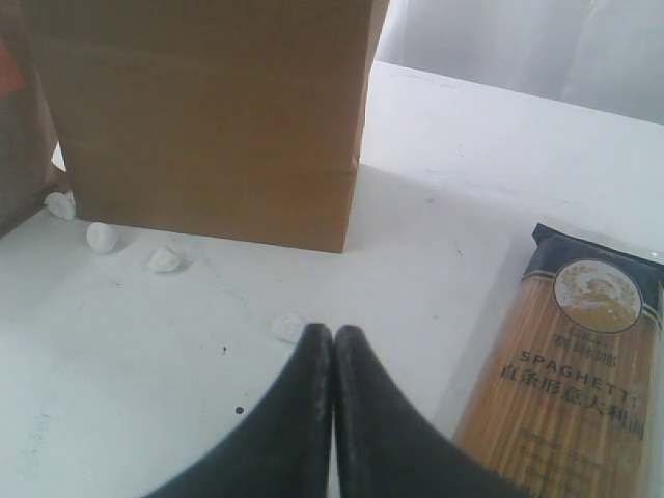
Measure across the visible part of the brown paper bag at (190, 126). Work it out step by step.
Actual size ~ 20.3 cm
Opposite edges: (56, 126), (361, 126)
Size in pixels = 361 - 56 = 305 px
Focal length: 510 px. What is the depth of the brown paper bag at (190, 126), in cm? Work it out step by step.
Distance = focal length * actual size / size in pixels = 510 * 20.3 / 305 = 33.9 cm
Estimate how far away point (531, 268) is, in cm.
36.5
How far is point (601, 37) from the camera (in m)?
0.667
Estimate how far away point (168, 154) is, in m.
0.349
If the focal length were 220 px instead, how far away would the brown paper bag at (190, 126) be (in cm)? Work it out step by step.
Distance = focal length * actual size / size in pixels = 220 * 20.3 / 305 = 14.6 cm
